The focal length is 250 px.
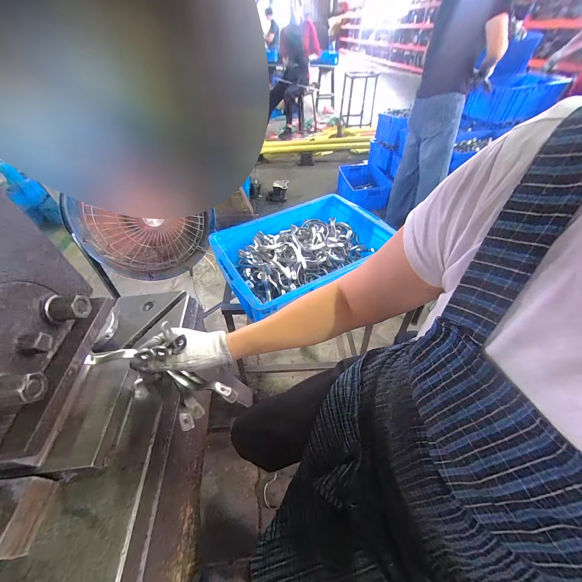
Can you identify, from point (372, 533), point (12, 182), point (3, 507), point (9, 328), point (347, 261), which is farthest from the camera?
point (12, 182)

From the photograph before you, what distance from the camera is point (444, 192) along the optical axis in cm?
22.7

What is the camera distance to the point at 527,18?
4.008 ft

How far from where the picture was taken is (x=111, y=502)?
27.0cm

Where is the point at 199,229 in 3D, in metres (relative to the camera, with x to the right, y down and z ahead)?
(-0.365, -0.246, 0.988)

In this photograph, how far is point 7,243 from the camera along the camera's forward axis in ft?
0.732

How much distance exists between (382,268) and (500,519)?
258 millimetres

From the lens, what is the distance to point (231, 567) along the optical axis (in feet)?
2.001

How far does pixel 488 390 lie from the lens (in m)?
0.188

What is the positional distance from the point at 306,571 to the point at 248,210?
6.134ft

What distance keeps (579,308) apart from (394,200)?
73.11 inches

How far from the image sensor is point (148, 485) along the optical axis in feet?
0.982

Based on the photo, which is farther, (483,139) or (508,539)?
(483,139)

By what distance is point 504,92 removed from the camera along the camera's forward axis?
1.522 metres

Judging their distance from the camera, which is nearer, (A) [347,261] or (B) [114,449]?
(B) [114,449]

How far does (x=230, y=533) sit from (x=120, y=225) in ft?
3.470

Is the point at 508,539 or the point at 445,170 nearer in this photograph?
the point at 508,539

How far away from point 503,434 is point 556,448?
2.9 centimetres

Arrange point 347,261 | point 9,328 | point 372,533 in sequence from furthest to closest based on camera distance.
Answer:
1. point 347,261
2. point 372,533
3. point 9,328

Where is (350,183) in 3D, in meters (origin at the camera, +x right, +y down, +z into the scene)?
(0.513, -0.930, 2.125)

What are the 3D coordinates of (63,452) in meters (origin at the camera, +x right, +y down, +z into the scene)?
(-0.269, 0.191, 0.291)

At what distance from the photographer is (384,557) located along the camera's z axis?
1.100 ft

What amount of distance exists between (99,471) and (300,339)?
290 millimetres
